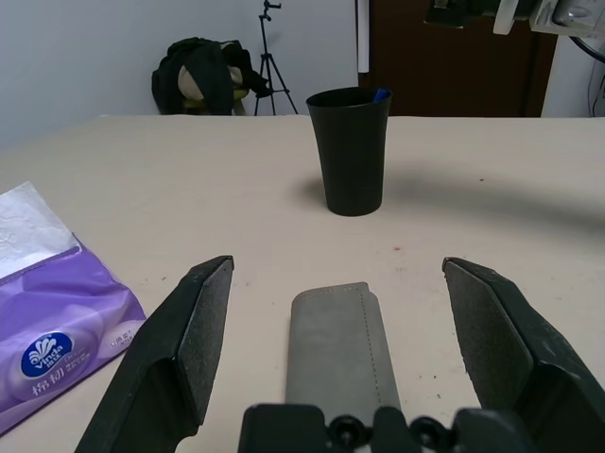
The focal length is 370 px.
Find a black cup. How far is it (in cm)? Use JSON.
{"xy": [352, 151], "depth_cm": 34.1}
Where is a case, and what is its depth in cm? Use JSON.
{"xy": [339, 349], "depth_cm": 20.4}
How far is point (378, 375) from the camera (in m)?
0.190
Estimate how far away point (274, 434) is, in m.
0.054
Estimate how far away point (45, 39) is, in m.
1.238
